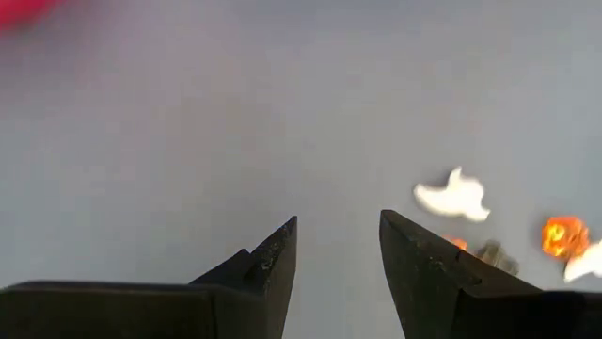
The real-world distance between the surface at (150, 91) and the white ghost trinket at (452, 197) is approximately 152 mm.
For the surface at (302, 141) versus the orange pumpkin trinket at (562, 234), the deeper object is the orange pumpkin trinket at (562, 234).
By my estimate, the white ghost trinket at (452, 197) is 158 mm from the camera.
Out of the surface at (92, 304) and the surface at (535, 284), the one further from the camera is the surface at (535, 284).
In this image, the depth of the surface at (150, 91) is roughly 125 mm.
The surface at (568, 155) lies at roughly 187 mm from the camera.
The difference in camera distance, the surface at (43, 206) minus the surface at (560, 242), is -56 mm.
